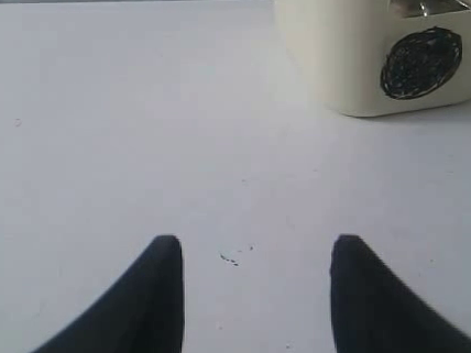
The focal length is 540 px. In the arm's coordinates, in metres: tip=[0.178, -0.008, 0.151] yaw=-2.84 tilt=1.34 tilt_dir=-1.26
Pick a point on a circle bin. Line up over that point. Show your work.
Circle bin: at (338, 55)
Spot straight below the gripper: below the picture
Offset right in the picture ≈ 0.067 m
Offset up in the picture ≈ 0.302 m
Picture right, in the arm's axes = (cos(yaw), sin(yaw)) = (cos(-2.84), sin(-2.84)) = (-0.955, -0.297)
Picture up, in the arm's axes = (-sin(yaw), cos(yaw)) = (0.297, -0.955)
Move = offset right × picture right + offset up × picture up = 0.067 × (-0.955, -0.297) + 0.302 × (0.297, -0.955) = (0.026, -0.308) m
Target = tip + move = (0.178, -0.008) + (0.026, -0.308) = (0.204, -0.316) m
Length of the move = √(0.026² + (-0.308)²) = 0.309 m
Already lined up (within 0.02 m)? 0.309 ≥ 0.02, so no
